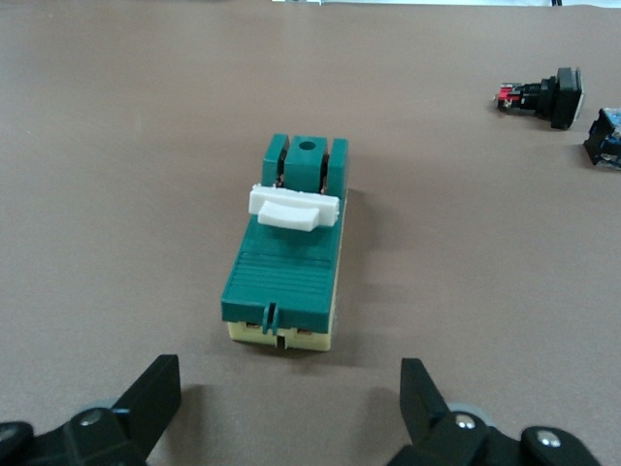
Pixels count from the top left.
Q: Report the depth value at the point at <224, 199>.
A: ~24.2 cm
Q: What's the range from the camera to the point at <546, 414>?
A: ~14.5 cm
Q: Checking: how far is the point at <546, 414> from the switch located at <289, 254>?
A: ~12.0 cm
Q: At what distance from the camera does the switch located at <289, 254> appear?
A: ~16.5 cm
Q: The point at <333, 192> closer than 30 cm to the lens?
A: yes
